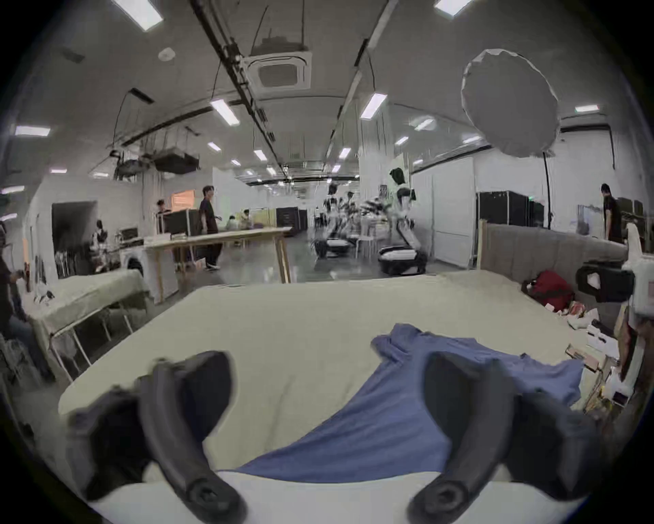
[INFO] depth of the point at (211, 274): 327 centimeters
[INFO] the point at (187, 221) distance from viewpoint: 321 centimeters
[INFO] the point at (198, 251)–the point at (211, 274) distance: 79 centimeters
